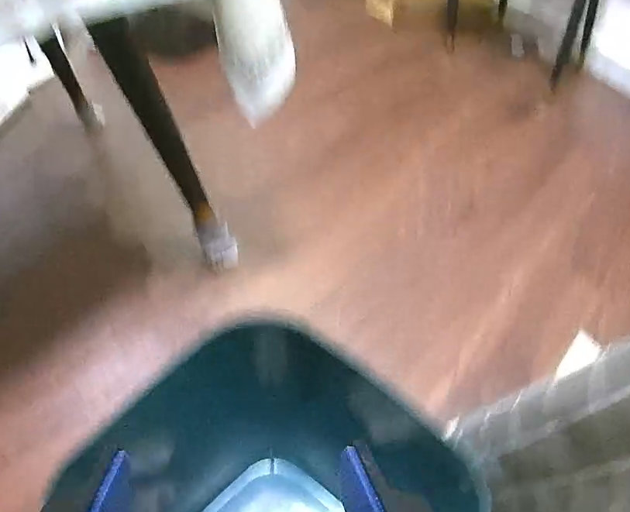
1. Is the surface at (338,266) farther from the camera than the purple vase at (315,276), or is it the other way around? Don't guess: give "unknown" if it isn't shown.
unknown
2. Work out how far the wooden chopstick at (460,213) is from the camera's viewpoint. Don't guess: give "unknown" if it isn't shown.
unknown
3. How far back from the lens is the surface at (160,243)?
About 0.749 m
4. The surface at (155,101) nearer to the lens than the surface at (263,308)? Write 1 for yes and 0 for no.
1
